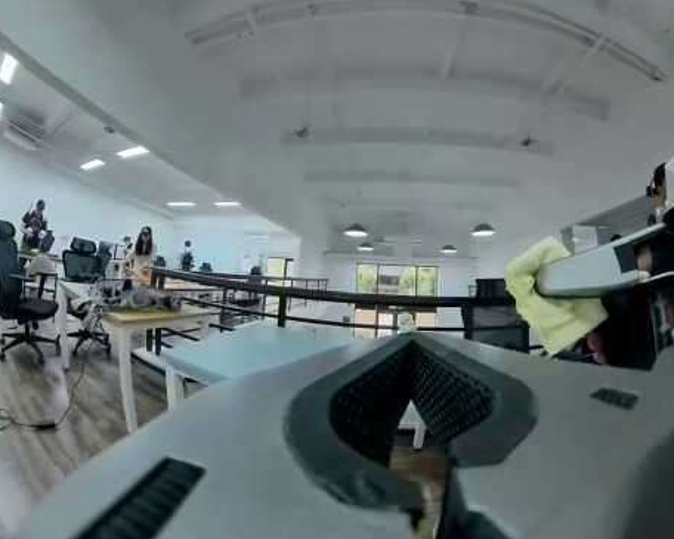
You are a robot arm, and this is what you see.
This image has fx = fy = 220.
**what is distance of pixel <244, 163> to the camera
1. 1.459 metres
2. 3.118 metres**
2. 3.118 metres

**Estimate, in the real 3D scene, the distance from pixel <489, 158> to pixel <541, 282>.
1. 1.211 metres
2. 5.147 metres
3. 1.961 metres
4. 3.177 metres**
2. 5.147 metres

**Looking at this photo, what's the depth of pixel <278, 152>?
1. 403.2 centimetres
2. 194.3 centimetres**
1. 403.2 centimetres

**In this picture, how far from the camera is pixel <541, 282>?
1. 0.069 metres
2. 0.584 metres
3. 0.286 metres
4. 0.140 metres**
4. 0.140 metres

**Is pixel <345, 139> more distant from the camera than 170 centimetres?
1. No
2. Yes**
2. Yes

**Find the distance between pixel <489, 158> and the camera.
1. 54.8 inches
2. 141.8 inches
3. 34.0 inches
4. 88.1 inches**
2. 141.8 inches

